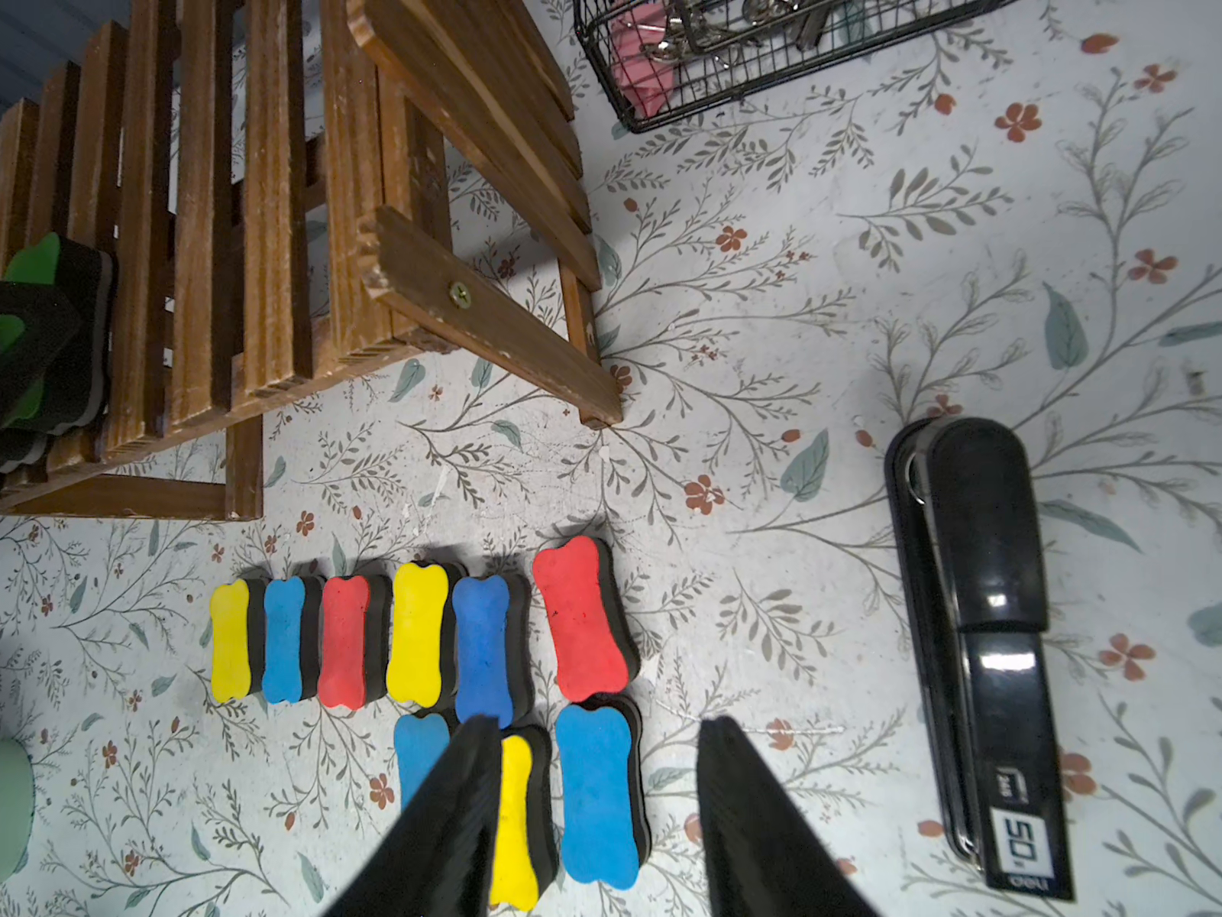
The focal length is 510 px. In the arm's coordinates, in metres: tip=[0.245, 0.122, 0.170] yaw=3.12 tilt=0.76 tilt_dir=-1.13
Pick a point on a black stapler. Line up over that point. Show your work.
Black stapler: pixel (964, 513)
Going straight down, the gripper lands at: (742, 633)
Offset right in the image ≈ 0.082 m
Offset up in the image ≈ 0.046 m
Image right, in the arm's axes = (cos(yaw), sin(yaw)) = (cos(3.12), sin(3.12)) = (-1.000, 0.022)
Image up, in the arm's axes = (-sin(yaw), cos(yaw)) = (-0.022, -1.000)
Move = offset right × image right + offset up × image up = 0.082 × (-1.000, 0.022) + 0.046 × (-0.022, -1.000) = (-0.083, -0.044) m
New position = tip + move = (0.245, 0.122) + (-0.083, -0.044) = (0.162, 0.078) m
Distance to move = √((-0.083)² + (-0.044)²) = 0.094 m
Lined up to begin with (within 0.02 m)? 0.094 ≥ 0.02, so no
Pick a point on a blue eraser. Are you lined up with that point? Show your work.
Blue eraser: pixel (491, 603)
Going straight down, the gripper lands at: (742, 633)
Offset right in the image ≈ -0.127 m
Offset up in the image ≈ 0.010 m
Image right, in the arm's axes = (cos(yaw), sin(yaw)) = (cos(3.12), sin(3.12)) = (-1.000, 0.022)
Image up, in the arm's axes = (-sin(yaw), cos(yaw)) = (-0.022, -1.000)
Move = offset right × image right + offset up × image up = -0.127 × (-1.000, 0.022) + 0.010 × (-0.022, -1.000) = (0.127, -0.013) m
New position = tip + move = (0.245, 0.122) + (0.127, -0.013) = (0.372, 0.109) m
Distance to move = √(0.127² + (-0.013)²) = 0.128 m
Lined up (within 0.02 m)? 0.128 ≥ 0.02, so no
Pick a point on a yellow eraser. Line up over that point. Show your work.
Yellow eraser: pixel (420, 660)
Going straight down, the gripper lands at: (742, 633)
Offset right in the image ≈ -0.176 m
Offset up in the image ≈ -0.021 m
Image right, in the arm's axes = (cos(yaw), sin(yaw)) = (cos(3.12), sin(3.12)) = (-1.000, 0.022)
Image up, in the arm's axes = (-sin(yaw), cos(yaw)) = (-0.022, -1.000)
Move = offset right × image right + offset up × image up = -0.176 × (-1.000, 0.022) + (-0.021) × (-0.022, -1.000) = (0.176, 0.017) m
New position = tip + move = (0.245, 0.122) + (0.176, 0.017) = (0.421, 0.139) m
Distance to move = √(0.176² + 0.017²) = 0.177 m
Lined up to begin with (within 0.02 m)? 0.177 ≥ 0.02, so no
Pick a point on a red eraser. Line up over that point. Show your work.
Red eraser: pixel (598, 660)
Going straight down, the gripper lands at: (742, 633)
Offset right in the image ≈ -0.066 m
Offset up in the image ≈ -0.013 m
Image right, in the arm's axes = (cos(yaw), sin(yaw)) = (cos(3.12), sin(3.12)) = (-1.000, 0.022)
Image up, in the arm's axes = (-sin(yaw), cos(yaw)) = (-0.022, -1.000)
Move = offset right × image right + offset up × image up = -0.066 × (-1.000, 0.022) + (-0.013) × (-0.022, -1.000) = (0.066, 0.012) m
New position = tip + move = (0.245, 0.122) + (0.066, 0.012) = (0.311, 0.134) m
Distance to move = √(0.066² + 0.012²) = 0.067 m
Lined up to begin with (within 0.02 m)? 0.067 ≥ 0.02, so no
